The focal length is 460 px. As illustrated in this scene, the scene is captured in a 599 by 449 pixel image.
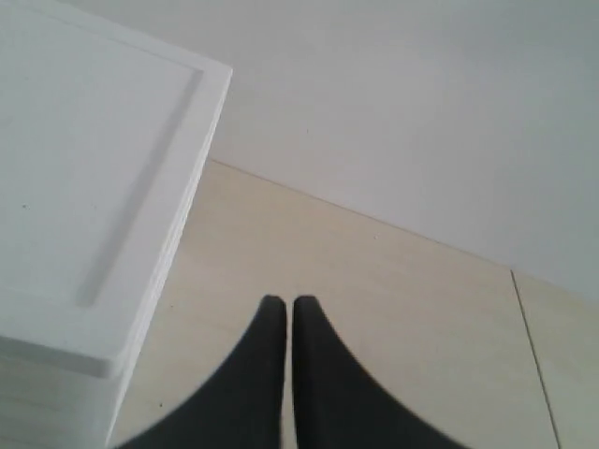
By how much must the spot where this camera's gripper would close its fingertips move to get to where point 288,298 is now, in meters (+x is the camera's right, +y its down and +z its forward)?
(-0.011, 0.078, 0.422)

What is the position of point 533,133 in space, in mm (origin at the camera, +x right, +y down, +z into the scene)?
(274, -84, 540)

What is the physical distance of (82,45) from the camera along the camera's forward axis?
350 millimetres

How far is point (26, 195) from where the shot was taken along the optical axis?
242 mm

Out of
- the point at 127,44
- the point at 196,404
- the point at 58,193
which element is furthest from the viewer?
the point at 127,44

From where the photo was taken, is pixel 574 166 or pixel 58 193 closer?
pixel 58 193

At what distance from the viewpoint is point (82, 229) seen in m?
0.24

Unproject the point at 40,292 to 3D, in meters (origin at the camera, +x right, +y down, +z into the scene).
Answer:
(-0.115, 0.039, 0.208)

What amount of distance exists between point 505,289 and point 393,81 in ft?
1.24

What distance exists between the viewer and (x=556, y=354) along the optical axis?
24.93 inches

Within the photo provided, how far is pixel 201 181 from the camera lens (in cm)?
62.9

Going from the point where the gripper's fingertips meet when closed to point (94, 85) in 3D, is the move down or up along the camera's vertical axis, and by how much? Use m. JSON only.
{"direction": "up", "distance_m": 0.115}

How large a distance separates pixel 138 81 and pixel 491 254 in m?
0.56

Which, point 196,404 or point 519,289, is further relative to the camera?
point 519,289

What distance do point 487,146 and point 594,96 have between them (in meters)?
0.12

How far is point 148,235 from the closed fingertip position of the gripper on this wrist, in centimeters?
15.3

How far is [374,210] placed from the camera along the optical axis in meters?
0.66

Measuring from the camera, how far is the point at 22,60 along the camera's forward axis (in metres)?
0.31

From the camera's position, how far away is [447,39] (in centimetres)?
48.0

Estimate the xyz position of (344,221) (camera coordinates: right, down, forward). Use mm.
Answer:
(69, 23, 676)

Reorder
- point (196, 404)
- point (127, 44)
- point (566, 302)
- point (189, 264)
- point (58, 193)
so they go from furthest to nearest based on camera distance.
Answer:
1. point (566, 302)
2. point (189, 264)
3. point (127, 44)
4. point (58, 193)
5. point (196, 404)

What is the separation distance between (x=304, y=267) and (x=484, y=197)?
0.26 m

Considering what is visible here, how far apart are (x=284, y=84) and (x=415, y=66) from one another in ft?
0.49

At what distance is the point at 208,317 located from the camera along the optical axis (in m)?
0.49

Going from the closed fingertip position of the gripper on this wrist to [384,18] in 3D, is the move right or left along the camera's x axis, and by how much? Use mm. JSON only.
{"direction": "right", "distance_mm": 88}

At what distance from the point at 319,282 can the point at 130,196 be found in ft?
1.15
